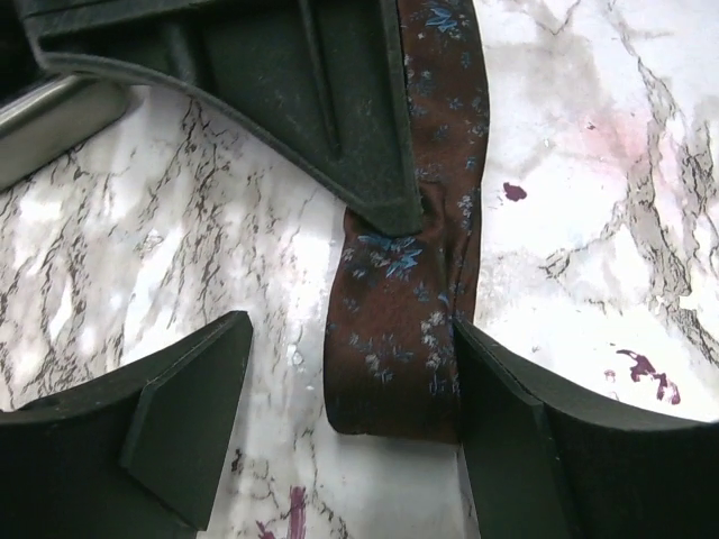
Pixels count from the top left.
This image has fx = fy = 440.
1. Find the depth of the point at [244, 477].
It's about 13.8 cm away.
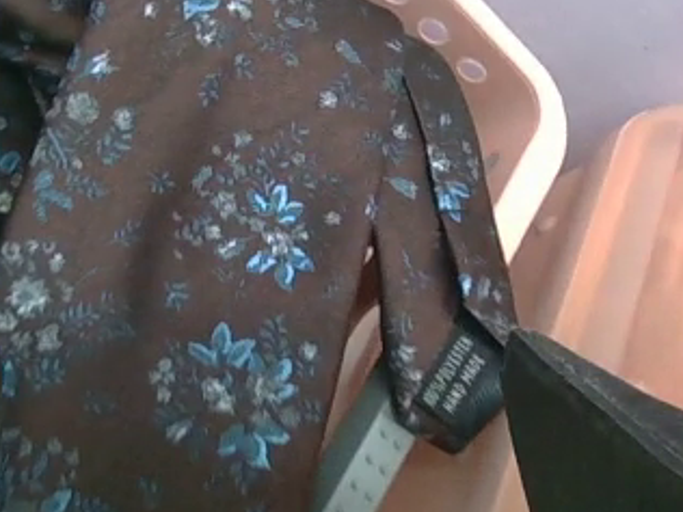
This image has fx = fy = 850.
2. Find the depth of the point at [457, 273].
It's about 18.0 cm away.
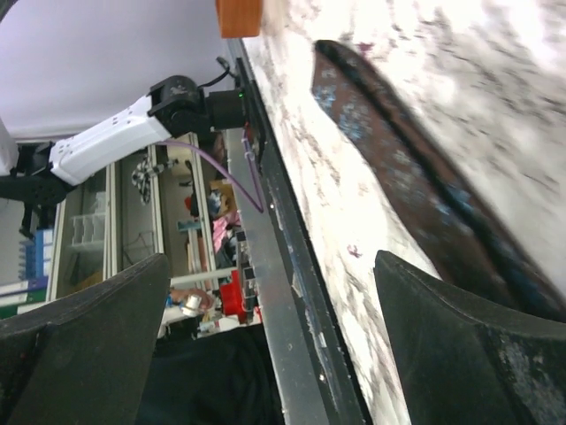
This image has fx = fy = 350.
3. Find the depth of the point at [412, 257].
It's about 18.5 cm away.
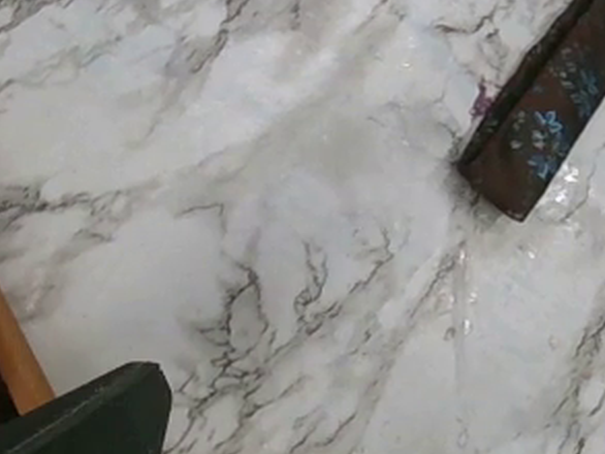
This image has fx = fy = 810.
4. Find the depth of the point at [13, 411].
It's about 24.8 cm away.
